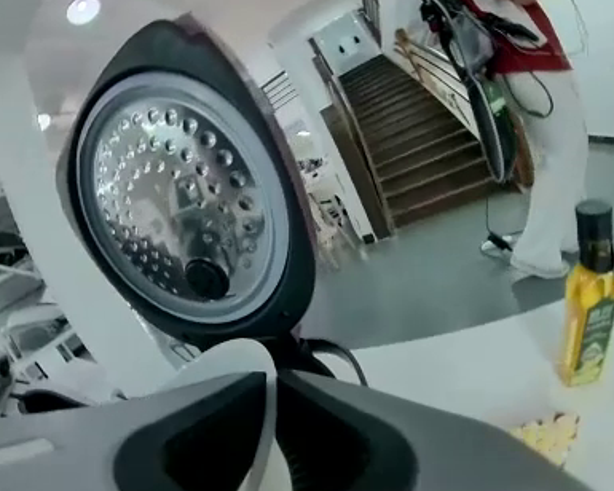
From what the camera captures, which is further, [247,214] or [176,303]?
[176,303]

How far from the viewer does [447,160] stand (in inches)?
91.69

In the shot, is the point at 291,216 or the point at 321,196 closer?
the point at 291,216

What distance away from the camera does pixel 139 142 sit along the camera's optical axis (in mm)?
159

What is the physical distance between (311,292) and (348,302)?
160.3cm

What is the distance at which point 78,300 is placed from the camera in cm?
79.1

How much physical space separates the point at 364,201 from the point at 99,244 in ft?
7.08

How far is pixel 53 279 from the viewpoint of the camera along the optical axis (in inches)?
28.25

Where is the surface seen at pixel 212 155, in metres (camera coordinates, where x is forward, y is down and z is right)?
(0.155, -0.064, -0.065)

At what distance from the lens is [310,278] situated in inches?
6.62

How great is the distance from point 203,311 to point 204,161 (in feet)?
0.50

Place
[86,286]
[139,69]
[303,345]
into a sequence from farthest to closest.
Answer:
[86,286] → [303,345] → [139,69]

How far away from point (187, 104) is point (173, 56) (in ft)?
0.11

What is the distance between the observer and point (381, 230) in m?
2.24

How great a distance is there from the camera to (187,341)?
0.24m

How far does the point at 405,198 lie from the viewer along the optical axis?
2374 mm

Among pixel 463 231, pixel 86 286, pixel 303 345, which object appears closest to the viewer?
pixel 303 345

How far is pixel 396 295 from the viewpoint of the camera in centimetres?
152.9

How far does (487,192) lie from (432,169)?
61.1 centimetres

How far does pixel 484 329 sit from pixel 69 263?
143.2cm

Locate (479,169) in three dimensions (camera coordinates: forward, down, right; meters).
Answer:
(2.078, -0.730, 1.678)

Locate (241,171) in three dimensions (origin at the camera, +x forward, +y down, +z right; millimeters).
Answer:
(156, -51, -44)

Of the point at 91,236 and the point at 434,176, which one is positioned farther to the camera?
the point at 434,176
